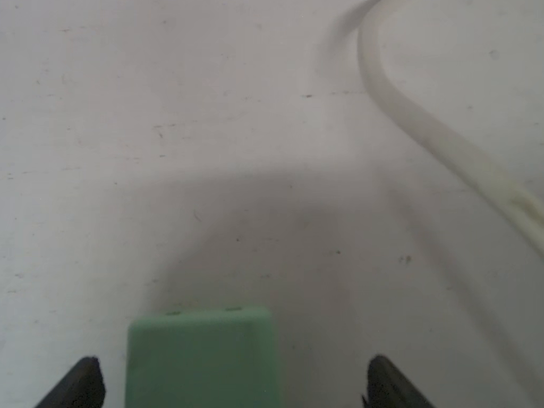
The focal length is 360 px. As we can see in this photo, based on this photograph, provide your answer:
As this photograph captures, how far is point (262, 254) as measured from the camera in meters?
0.124

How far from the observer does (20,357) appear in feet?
0.372

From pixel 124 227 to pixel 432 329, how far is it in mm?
107

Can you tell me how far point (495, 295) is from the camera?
0.128 meters

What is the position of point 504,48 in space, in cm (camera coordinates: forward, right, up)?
(14.3, 8.8, 5.6)

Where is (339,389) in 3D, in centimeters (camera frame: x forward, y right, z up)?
(12.0, 2.0, -5.3)

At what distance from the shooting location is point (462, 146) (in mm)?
135

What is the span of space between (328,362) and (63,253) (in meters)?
0.095

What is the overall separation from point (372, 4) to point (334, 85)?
0.037 m

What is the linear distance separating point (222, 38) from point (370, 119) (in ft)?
0.209

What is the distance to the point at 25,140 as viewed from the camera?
0.123m

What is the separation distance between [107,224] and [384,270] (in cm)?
9.6

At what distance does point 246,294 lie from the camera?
12.2 centimetres

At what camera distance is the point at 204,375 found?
9.3 centimetres

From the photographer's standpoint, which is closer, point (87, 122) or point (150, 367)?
point (150, 367)

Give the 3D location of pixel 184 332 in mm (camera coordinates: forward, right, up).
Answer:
(95, -24, -31)

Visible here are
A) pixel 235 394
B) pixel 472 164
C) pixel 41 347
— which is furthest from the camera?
pixel 472 164

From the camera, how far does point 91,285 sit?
0.388 ft

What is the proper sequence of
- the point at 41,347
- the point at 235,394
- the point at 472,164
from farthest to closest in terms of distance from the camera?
the point at 472,164
the point at 41,347
the point at 235,394

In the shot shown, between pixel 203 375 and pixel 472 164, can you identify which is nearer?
pixel 203 375

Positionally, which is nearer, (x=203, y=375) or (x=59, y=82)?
(x=203, y=375)

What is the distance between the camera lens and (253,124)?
131 millimetres

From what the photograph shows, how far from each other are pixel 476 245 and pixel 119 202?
124 mm
